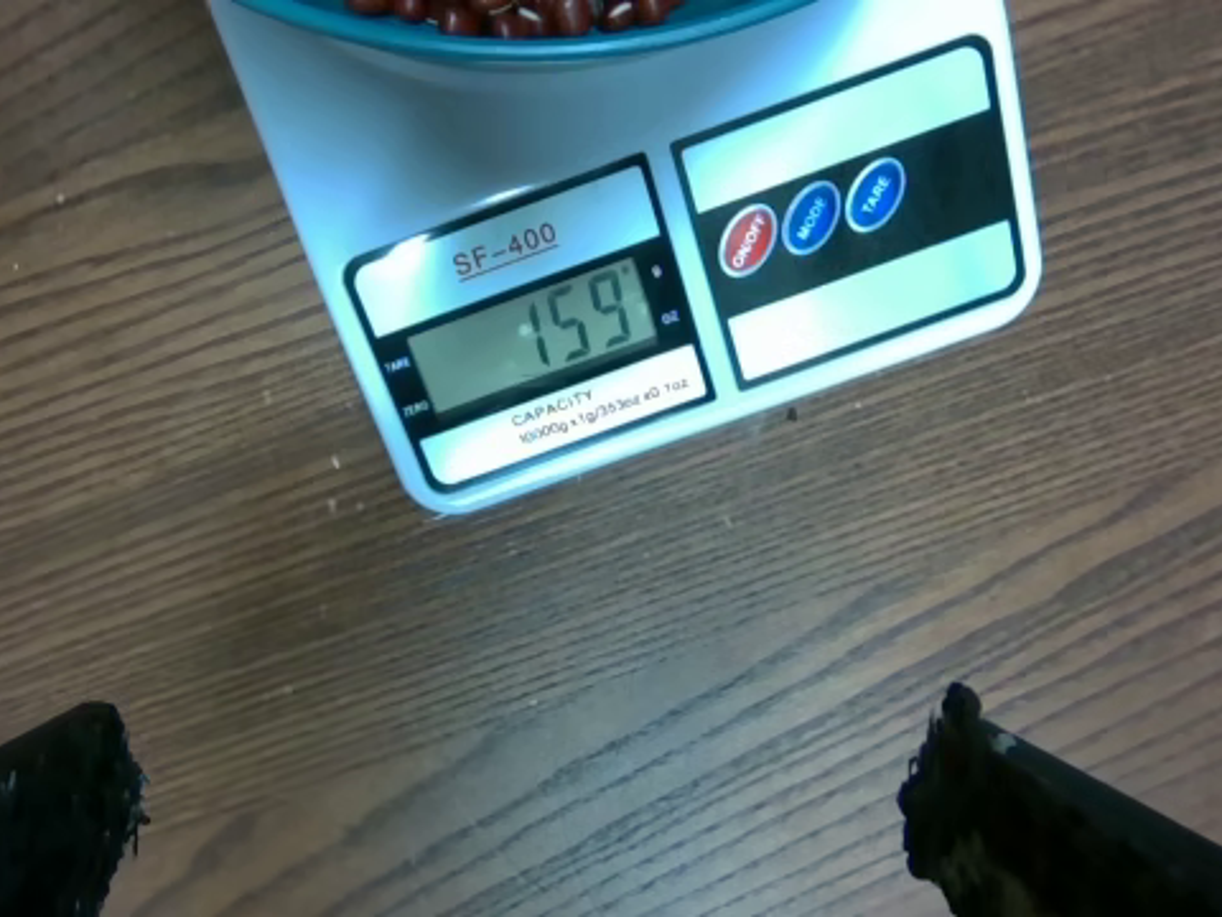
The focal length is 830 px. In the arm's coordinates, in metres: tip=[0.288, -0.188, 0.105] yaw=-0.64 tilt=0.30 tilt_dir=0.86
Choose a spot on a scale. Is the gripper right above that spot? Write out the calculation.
Scale: at (841, 255)
Spot straight below the gripper: (526, 523)
Offset right in the picture ≈ 0.067 m
Offset up in the picture ≈ 0.065 m
Picture right, in the arm's axes = (cos(yaw), sin(yaw)) = (cos(-0.64), sin(-0.64)) = (0.802, -0.597)
Picture up, in the arm's axes = (-sin(yaw), cos(yaw)) = (0.597, 0.802)
Move = offset right × picture right + offset up × picture up = 0.067 × (0.802, -0.597) + 0.065 × (0.597, 0.802) = (0.093, 0.012) m
New position = tip + move = (0.288, -0.188) + (0.093, 0.012) = (0.381, -0.176) m
Distance to move = √(0.093² + 0.012²) = 0.094 m
Lined up (within 0.02 m)? 0.094 ≥ 0.02, so no
